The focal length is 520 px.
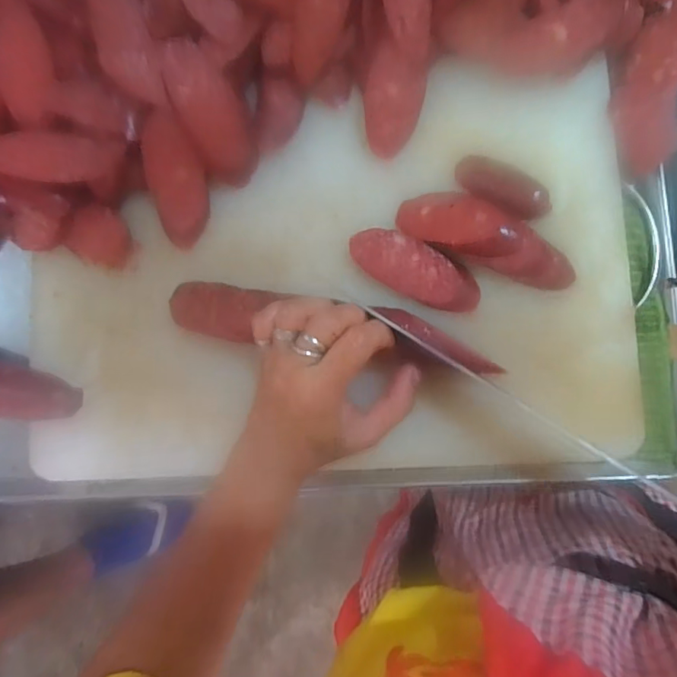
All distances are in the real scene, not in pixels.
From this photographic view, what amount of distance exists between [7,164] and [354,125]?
24.2cm

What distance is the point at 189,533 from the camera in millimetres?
332

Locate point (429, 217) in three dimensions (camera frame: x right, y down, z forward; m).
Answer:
(0.064, -0.084, 0.354)

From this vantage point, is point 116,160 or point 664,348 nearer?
point 664,348

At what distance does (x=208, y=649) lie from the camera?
322 mm

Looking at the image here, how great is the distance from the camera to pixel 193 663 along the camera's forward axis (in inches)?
12.42

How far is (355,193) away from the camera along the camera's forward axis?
38.3cm

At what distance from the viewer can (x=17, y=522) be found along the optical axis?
1332mm

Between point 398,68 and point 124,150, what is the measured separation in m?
0.20

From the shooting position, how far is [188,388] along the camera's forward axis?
40.2cm

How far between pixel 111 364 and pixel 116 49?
22.4 centimetres

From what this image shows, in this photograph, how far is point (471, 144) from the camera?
356mm

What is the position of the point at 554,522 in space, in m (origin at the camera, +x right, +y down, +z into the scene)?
(0.155, 0.129, 0.369)

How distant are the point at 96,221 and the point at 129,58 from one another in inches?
4.70

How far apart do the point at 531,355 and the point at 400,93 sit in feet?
0.67

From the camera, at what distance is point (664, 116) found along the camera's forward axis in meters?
0.34

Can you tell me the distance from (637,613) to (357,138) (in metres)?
0.34

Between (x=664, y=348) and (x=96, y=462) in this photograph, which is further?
(x=96, y=462)

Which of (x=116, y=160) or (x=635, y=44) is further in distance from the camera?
(x=116, y=160)

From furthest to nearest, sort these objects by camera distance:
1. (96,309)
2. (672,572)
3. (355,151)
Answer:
(96,309), (355,151), (672,572)

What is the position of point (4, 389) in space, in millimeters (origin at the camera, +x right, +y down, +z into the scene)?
(-230, 34, 392)

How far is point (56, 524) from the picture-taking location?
135.2 cm

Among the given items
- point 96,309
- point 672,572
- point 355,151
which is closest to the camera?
point 672,572
